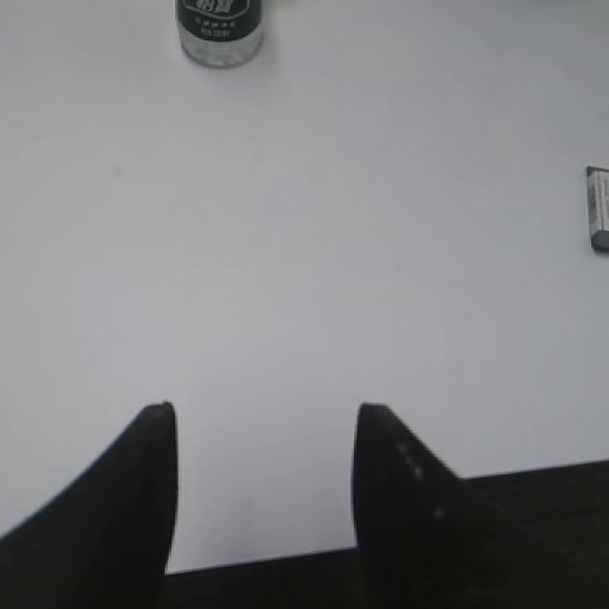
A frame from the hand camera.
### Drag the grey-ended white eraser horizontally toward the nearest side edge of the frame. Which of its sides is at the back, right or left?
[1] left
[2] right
1

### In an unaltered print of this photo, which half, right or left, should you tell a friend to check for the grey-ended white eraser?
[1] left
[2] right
2

